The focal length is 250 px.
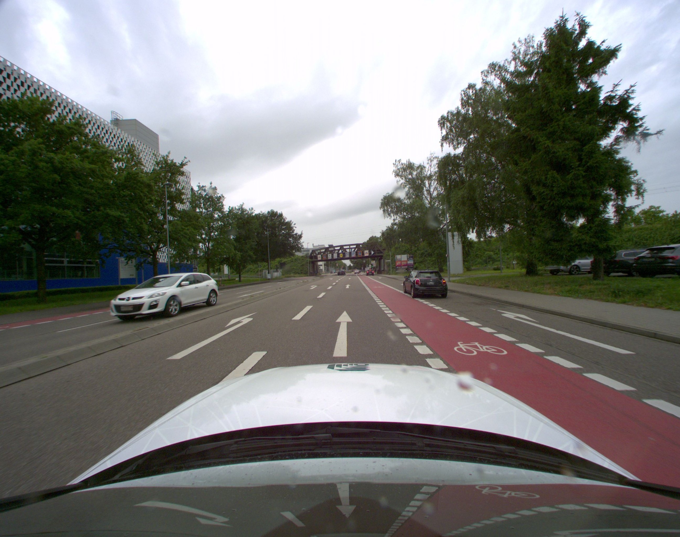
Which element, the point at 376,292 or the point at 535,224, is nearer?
the point at 535,224

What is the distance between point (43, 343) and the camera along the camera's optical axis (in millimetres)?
6244

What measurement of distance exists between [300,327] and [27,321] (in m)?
14.0

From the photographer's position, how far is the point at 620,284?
31.5 feet

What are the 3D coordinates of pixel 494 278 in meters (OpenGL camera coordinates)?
(11.02, -0.81, -18.71)

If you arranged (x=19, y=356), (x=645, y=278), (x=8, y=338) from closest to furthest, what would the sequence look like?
(x=19, y=356) < (x=8, y=338) < (x=645, y=278)

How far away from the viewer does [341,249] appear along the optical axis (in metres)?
75.6

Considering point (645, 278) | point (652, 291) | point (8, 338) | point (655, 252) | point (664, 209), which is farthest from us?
point (664, 209)

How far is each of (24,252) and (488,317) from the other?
33.5 meters

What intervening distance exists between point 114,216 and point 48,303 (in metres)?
8.08

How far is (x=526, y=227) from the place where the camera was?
12.8m

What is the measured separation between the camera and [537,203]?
12.8 meters

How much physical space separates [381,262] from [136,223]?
6134 cm

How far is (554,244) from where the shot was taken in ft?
37.7

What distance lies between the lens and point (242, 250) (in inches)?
1833

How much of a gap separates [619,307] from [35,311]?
25770 millimetres

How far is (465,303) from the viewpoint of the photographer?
10519 mm

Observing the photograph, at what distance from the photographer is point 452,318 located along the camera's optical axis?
768 cm

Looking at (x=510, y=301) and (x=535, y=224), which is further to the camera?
(x=535, y=224)

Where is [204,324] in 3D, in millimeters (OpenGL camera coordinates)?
(-4169, -1676, -7561)

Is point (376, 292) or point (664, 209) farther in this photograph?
point (664, 209)

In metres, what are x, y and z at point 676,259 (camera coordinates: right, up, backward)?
(14.66, 0.31, -11.24)

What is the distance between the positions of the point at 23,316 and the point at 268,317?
546 inches
